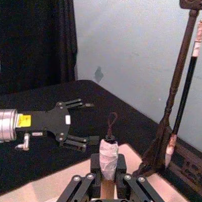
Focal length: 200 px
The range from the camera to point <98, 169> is 14.3cm.
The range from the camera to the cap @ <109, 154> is 13.7cm.
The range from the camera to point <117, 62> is 70.9cm.
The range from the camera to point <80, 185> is 12.7cm.
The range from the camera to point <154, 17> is 52.4cm.
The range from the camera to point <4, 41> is 80.7cm.
